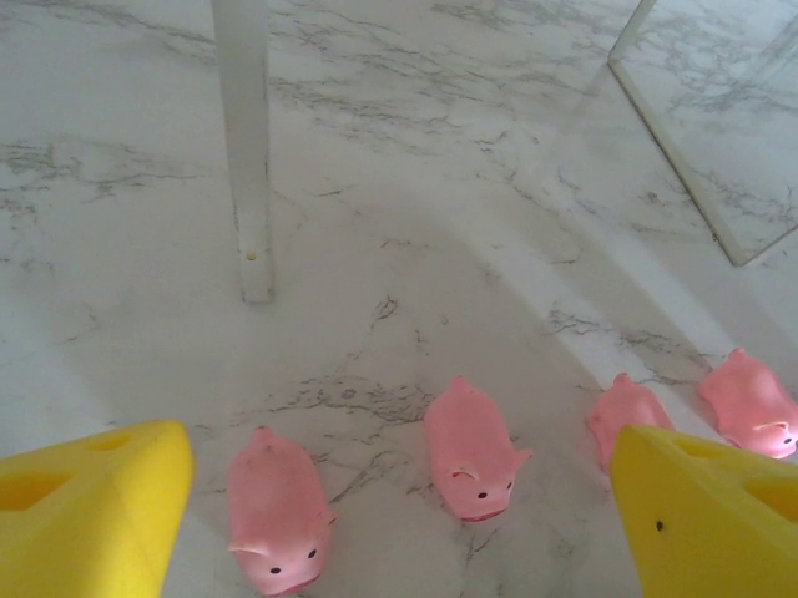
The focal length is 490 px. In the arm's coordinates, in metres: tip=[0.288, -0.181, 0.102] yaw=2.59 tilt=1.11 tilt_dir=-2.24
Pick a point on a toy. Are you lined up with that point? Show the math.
Toy: at (754, 410)
Where the gripper would land if lowered straight down: (339, 521)
Gap right in the image ≈ 0.174 m
Gap up in the image ≈ 0.049 m
Image right, in the arm's axes = (cos(yaw), sin(yaw)) = (cos(2.59), sin(2.59)) = (-0.852, 0.524)
Image up, in the arm's axes = (-sin(yaw), cos(yaw)) = (-0.524, -0.852)
Move = gap right × image right + gap up × image up = 0.174 × (-0.852, 0.524) + 0.049 × (-0.524, -0.852) = (-0.174, 0.049) m
Target = tip + move = (0.288, -0.181) + (-0.174, 0.049) = (0.114, -0.132) m
Distance to move = √((-0.174)² + 0.049²) = 0.181 m
Lined up (within 0.02 m)? 0.181 ≥ 0.02, so no
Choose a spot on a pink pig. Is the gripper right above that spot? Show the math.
Pink pig: at (281, 516)
Where the gripper would land if lowered straight down: (339, 521)
Gap right in the image ≈ -0.020 m
Gap up in the image ≈ -0.003 m
Image right, in the arm's axes = (cos(yaw), sin(yaw)) = (cos(2.59), sin(2.59)) = (-0.852, 0.524)
Image up, in the arm's axes = (-sin(yaw), cos(yaw)) = (-0.524, -0.852)
Move = gap right × image right + gap up × image up = -0.020 × (-0.852, 0.524) + (-0.003) × (-0.524, -0.852) = (0.019, -0.008) m
Target = tip + move = (0.288, -0.181) + (0.019, -0.008) = (0.307, -0.189) m
Distance to move = √(0.019² + (-0.008)²) = 0.021 m
Lined up (within 0.02 m)? 0.021 ≥ 0.02, so no
